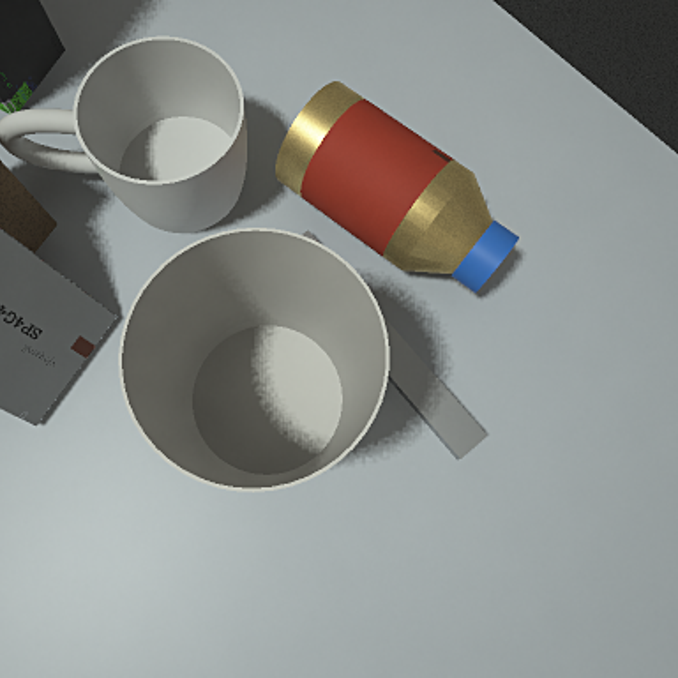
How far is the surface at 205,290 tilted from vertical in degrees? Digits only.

3

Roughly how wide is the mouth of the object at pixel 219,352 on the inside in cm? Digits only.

8

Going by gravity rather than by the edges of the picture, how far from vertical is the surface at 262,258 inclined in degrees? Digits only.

2

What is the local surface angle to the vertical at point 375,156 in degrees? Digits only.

78

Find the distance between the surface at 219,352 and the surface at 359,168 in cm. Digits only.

10

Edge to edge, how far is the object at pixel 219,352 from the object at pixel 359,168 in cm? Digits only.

4

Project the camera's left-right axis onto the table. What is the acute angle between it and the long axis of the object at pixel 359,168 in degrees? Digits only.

38

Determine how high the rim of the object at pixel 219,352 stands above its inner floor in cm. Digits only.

9

